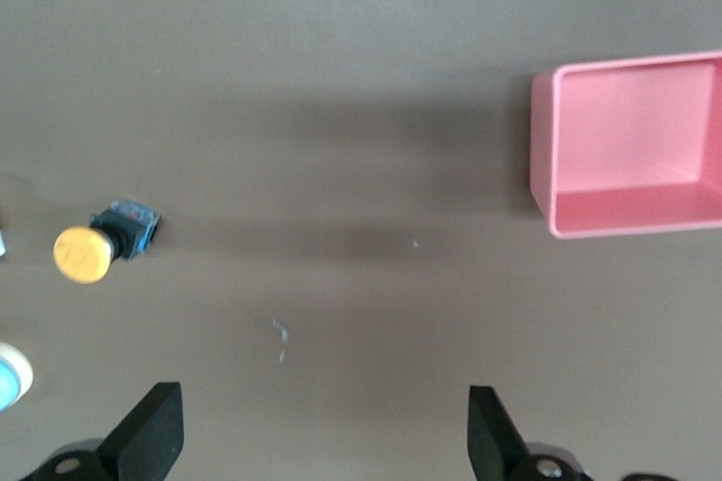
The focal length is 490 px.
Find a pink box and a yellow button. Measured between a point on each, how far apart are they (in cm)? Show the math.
Pink box: pixel (645, 144), depth ≈ 36.5 cm
Yellow button: pixel (83, 249), depth ≈ 32.5 cm
Gap across the image ≈ 40.8 cm
Depth gap = 36.5 − 32.5 = 4.0 cm
Total distance = √(gap across the image² + depth gap²) = √(40.8² + 4.0²) = 41.0 cm
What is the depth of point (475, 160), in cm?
37.6
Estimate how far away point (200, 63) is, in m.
0.358
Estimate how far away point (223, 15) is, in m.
0.347
